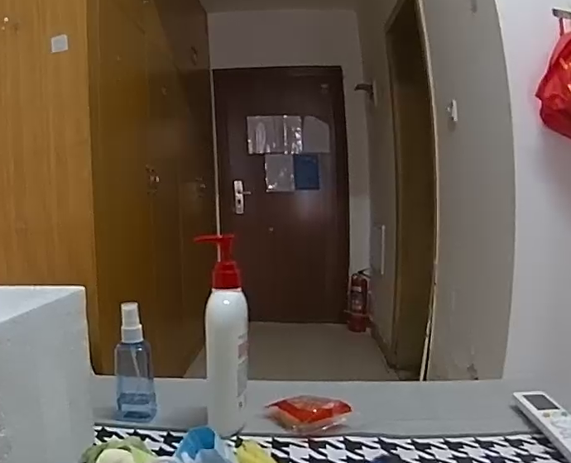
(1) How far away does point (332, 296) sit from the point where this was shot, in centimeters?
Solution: 408.1 centimeters
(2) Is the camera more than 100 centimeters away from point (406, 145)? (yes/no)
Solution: Yes
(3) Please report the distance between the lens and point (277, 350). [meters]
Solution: 3.299 meters
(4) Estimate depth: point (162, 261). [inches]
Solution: 92.0 inches
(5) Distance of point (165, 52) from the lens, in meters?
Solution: 2.498 meters
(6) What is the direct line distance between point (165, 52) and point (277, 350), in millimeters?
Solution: 1984 millimeters
